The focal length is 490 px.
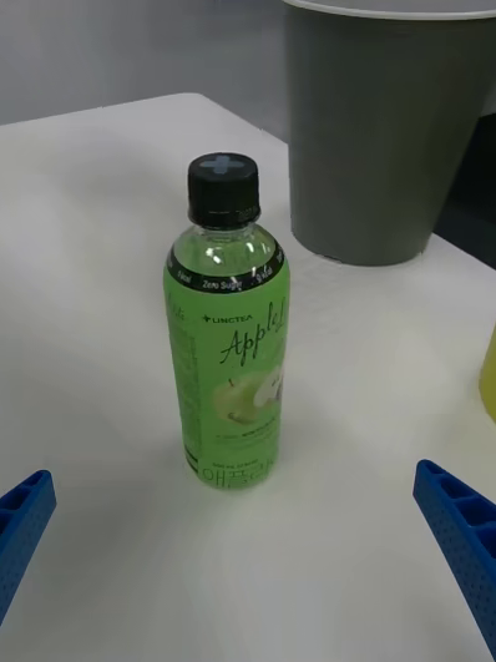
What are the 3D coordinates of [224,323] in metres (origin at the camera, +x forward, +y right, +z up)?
(0.224, -0.011, 0.003)

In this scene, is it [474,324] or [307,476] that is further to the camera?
[474,324]

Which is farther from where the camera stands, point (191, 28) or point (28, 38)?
point (191, 28)

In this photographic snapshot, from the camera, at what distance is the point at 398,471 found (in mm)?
334

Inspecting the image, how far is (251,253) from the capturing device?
219mm

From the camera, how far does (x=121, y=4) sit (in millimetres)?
1549

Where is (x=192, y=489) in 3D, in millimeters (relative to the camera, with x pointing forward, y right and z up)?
(321, -37, -104)

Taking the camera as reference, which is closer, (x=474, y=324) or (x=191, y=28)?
(x=474, y=324)

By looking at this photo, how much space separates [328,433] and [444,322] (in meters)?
0.175

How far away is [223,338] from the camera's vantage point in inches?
9.04

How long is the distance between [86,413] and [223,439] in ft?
0.446

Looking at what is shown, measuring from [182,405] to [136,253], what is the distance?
29.1 cm

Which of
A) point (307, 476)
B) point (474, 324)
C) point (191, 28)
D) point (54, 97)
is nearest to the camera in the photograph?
point (307, 476)

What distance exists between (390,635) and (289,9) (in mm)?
453

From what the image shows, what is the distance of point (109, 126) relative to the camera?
0.823 meters

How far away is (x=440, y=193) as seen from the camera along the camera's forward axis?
0.483 metres

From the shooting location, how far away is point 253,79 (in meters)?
1.951

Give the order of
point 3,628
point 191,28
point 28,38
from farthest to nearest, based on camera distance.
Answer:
point 191,28
point 28,38
point 3,628

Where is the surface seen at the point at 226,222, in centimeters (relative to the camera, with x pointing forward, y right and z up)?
(20.8, -0.9, 4.6)

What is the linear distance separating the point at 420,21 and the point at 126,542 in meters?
0.403

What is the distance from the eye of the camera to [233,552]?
11.37 inches

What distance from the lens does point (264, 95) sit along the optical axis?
6.645 feet

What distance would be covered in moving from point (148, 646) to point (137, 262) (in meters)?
0.366
